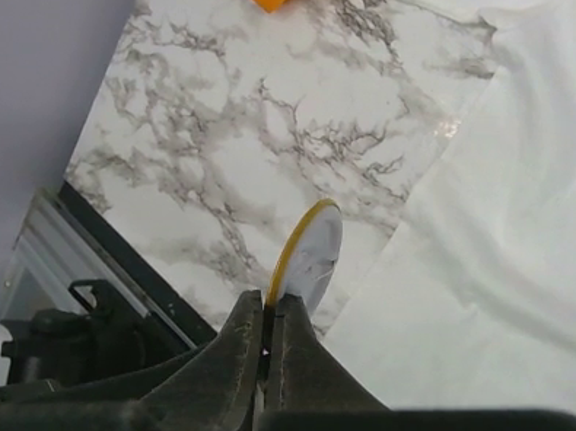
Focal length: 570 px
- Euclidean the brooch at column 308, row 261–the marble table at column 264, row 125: 15.0 inches
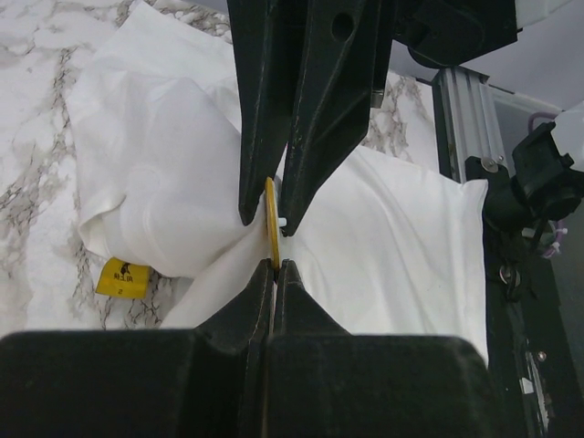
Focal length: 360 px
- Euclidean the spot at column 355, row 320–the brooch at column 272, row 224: 10.3 inches
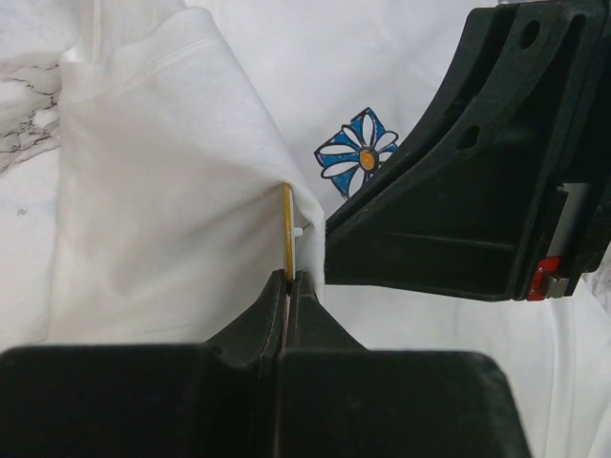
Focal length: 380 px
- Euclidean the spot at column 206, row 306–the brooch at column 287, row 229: 3.3 inches
